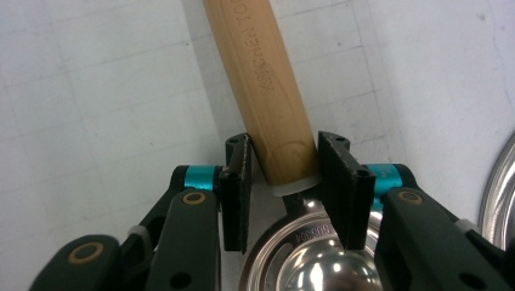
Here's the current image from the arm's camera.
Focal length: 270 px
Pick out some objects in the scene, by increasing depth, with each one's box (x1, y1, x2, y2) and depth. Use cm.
stainless steel bowl: [239, 201, 381, 291], 10.7 cm
stainless steel bowl: [480, 135, 515, 250], 11.3 cm

